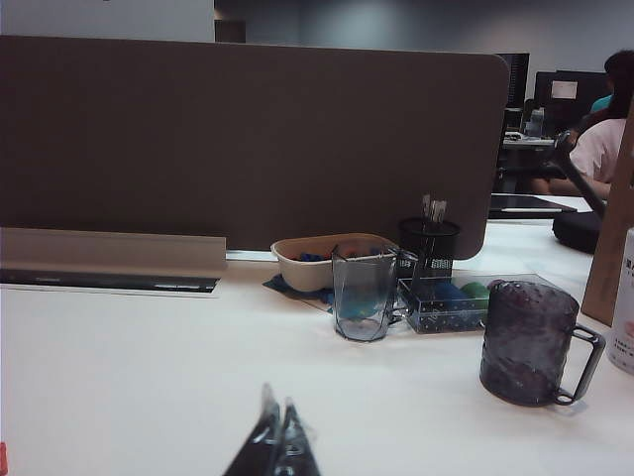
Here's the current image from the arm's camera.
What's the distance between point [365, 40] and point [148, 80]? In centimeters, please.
They're about 406.1 centimeters apart.
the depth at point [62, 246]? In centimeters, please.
I'd say 72.6 centimeters.
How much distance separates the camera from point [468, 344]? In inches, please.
That's 21.2 inches.
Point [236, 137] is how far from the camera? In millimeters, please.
Looks like 699 millimeters.
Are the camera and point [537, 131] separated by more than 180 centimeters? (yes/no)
Yes.
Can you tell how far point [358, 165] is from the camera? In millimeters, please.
The depth is 702 millimeters.
